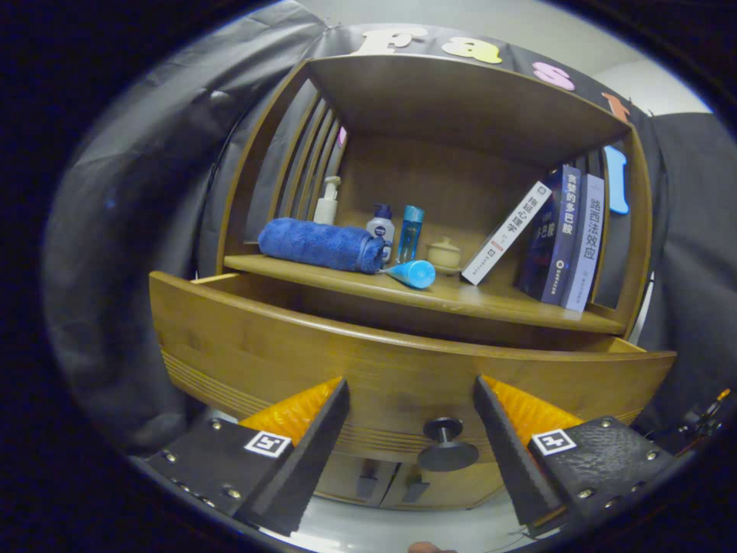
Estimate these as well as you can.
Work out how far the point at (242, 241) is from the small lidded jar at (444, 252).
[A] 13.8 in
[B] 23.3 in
A
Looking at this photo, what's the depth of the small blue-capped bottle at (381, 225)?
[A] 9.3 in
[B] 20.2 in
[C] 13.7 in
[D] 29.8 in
B
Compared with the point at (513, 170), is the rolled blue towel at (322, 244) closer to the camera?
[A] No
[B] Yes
B
